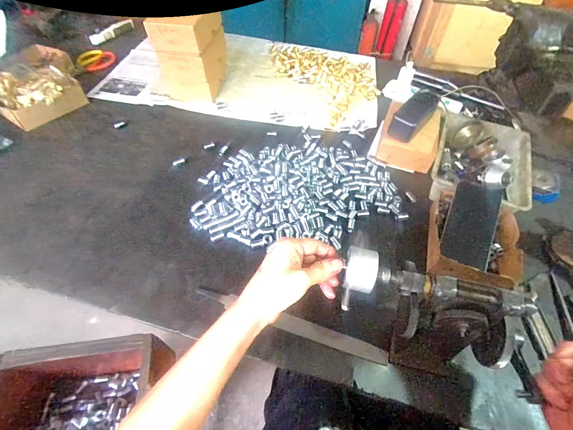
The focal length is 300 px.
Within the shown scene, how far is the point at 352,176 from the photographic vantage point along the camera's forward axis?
65.1 cm

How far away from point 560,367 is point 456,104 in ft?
2.259

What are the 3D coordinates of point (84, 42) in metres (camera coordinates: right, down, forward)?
(-0.774, -0.663, 1.136)

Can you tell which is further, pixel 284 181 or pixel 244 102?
pixel 244 102

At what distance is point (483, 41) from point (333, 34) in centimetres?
97.3

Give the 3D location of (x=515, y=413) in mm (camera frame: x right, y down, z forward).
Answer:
(310, 269, 401)

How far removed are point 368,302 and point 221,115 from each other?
0.583 m

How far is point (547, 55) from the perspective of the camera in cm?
74.8

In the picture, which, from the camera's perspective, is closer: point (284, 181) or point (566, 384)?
point (566, 384)

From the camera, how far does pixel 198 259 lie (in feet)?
1.718

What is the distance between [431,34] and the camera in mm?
1954

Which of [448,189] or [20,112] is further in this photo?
[20,112]

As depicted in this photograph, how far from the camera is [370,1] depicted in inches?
79.79

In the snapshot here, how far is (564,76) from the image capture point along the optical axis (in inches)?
28.01

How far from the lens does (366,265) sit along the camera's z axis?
31.9 cm

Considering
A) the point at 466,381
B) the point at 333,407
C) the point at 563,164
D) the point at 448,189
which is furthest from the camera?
the point at 563,164

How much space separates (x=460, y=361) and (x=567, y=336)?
0.636ft

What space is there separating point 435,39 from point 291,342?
2.247 meters

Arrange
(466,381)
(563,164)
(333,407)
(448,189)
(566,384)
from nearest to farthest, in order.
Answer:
1. (566,384)
2. (466,381)
3. (333,407)
4. (448,189)
5. (563,164)

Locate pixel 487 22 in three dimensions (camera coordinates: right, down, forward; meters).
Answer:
(1.190, -1.145, 1.758)

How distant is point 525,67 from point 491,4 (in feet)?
0.660

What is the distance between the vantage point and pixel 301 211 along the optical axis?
1.874 ft

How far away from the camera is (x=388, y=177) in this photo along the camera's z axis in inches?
25.57
